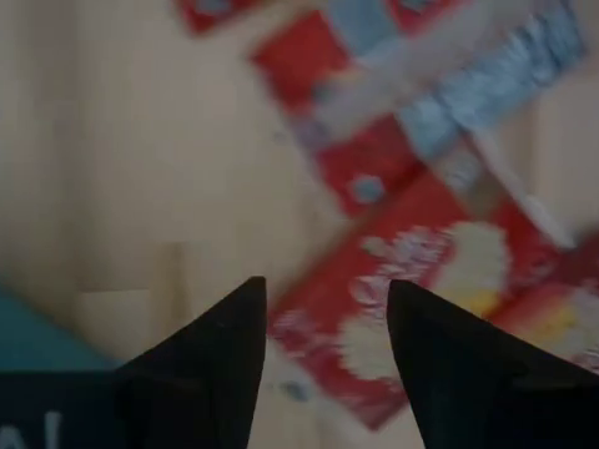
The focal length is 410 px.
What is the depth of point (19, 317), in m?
0.205
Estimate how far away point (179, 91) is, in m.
0.203
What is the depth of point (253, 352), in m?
0.086
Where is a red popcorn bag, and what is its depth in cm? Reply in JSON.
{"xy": [452, 238], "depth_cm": 22.6}
